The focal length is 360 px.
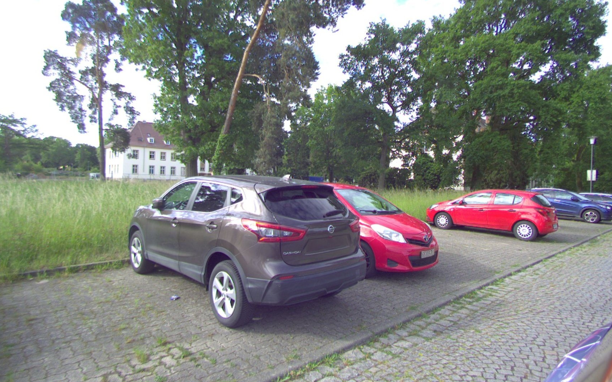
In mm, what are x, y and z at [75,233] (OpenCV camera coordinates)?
(-4219, 746, 6347)

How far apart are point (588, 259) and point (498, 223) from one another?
349 cm

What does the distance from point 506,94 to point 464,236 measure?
3008cm

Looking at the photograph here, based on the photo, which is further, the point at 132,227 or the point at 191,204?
the point at 132,227

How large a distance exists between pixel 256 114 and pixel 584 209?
68.9 feet

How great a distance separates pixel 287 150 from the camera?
5890cm

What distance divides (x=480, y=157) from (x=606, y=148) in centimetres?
4271

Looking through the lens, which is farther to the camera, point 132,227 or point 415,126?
point 415,126

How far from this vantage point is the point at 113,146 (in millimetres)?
39414

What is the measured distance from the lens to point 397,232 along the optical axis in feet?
18.9

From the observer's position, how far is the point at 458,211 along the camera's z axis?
12435 mm

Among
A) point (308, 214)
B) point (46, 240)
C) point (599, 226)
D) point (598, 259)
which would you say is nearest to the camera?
point (308, 214)

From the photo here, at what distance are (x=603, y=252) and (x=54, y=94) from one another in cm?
4778

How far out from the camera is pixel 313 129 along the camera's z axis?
178 feet

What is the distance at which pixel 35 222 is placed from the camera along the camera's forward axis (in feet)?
21.8

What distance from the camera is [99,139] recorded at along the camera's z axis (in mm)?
38982

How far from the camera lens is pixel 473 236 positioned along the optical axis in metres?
11.1

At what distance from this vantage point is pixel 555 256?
8634 millimetres

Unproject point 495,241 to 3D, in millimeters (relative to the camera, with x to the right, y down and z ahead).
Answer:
(5292, 1350, 10221)

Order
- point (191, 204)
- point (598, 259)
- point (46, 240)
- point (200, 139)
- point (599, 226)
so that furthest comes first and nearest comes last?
point (200, 139) > point (599, 226) > point (598, 259) > point (46, 240) > point (191, 204)

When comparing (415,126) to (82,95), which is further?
(82,95)

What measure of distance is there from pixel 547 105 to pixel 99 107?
154 ft

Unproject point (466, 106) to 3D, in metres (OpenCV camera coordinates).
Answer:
(17.54, -8.98, 39.59)
